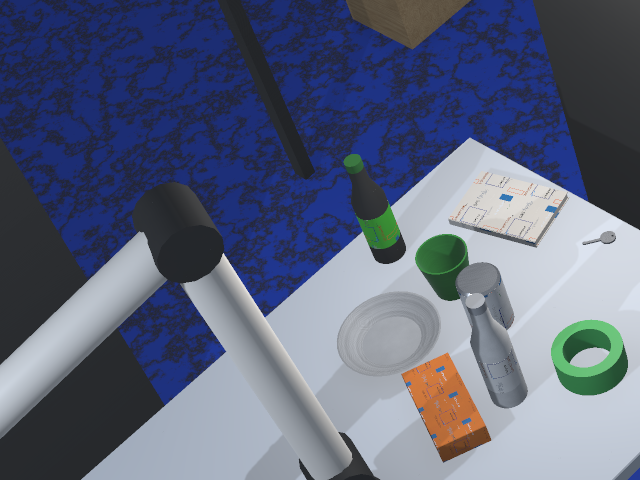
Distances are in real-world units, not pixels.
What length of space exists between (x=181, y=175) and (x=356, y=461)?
2.085 meters

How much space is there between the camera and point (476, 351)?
100.76 inches

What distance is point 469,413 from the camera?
2.611 meters

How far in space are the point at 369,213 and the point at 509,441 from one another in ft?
1.570

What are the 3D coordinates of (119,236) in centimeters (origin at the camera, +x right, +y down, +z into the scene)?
(-52.2, -0.9, 437.5)

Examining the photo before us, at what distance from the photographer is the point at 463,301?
8.883ft

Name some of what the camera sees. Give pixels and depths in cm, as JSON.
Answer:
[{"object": "book", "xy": [508, 208], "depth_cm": 291.6}, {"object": "can", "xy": [489, 287], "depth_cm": 267.8}]

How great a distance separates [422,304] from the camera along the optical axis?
282.1cm

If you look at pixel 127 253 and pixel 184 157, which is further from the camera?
pixel 184 157

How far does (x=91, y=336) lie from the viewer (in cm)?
210.4

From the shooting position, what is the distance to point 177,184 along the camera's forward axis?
2.122m

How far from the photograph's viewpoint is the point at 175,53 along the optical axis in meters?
4.829

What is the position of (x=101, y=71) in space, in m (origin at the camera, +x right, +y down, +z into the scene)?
(-0.634, -0.489, 4.879)

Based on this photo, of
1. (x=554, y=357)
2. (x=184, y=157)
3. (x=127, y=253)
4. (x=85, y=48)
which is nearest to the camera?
(x=127, y=253)

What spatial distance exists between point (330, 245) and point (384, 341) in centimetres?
131.7

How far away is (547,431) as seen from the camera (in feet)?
8.509

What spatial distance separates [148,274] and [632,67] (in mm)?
1196
